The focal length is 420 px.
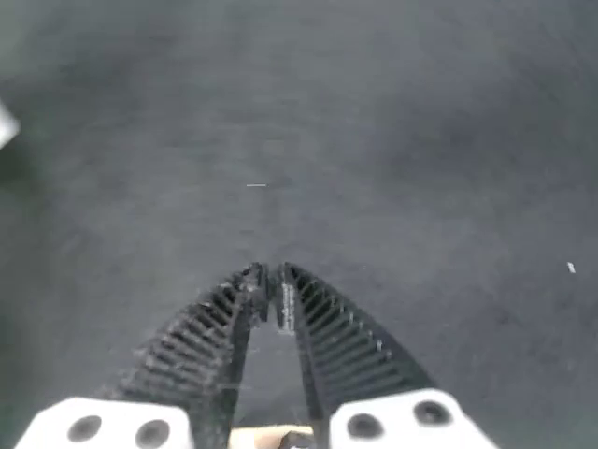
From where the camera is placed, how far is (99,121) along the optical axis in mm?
166

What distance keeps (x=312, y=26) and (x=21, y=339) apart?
196mm

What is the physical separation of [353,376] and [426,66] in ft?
0.38

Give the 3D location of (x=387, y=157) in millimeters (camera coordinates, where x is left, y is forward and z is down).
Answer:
(-37, 168, -24)

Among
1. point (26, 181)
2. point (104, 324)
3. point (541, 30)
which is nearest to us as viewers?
point (541, 30)

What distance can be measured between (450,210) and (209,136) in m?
0.10

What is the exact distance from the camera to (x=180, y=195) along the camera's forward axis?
0.578 feet

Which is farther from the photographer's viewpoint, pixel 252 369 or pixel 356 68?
pixel 252 369

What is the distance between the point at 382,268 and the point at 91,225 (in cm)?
12.7

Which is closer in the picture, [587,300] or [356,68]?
[356,68]

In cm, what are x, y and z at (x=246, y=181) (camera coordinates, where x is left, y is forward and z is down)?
(2.0, 17.3, -1.5)

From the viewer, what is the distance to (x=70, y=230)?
7.23 inches

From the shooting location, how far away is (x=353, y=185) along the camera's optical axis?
17.2cm

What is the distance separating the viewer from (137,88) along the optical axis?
6.32 inches

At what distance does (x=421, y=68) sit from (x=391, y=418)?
12.4 cm

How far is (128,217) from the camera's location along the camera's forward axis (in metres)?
0.18

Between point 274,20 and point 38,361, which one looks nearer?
point 274,20

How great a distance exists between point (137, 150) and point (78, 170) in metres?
0.03

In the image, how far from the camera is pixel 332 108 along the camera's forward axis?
161 mm

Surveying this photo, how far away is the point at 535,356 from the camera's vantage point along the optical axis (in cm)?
20.2

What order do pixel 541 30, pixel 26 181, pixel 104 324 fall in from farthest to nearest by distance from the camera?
pixel 104 324 → pixel 26 181 → pixel 541 30

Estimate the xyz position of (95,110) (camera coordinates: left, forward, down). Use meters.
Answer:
(0.076, 0.164, -0.041)

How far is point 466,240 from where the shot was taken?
0.18 m
